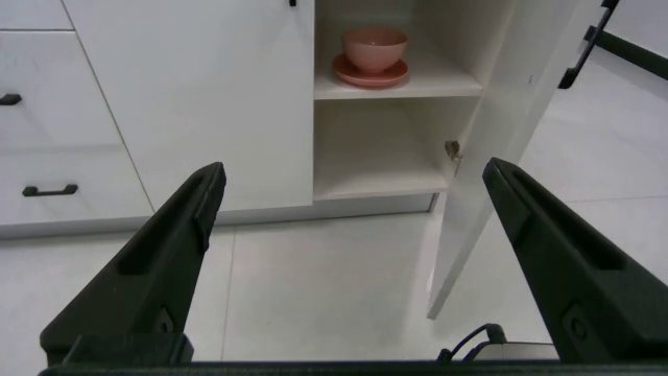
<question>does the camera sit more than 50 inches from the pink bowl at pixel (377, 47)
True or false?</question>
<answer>False</answer>
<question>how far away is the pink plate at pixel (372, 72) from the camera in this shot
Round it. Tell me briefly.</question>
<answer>Depth: 29 inches.</answer>
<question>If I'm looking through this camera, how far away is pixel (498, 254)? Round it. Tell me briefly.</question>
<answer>About 36 inches.</answer>
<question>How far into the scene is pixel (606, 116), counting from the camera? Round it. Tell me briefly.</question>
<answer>Roughly 59 inches.</answer>
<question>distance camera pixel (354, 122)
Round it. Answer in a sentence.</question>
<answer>Pixel (354, 122) sits about 43 inches away.</answer>
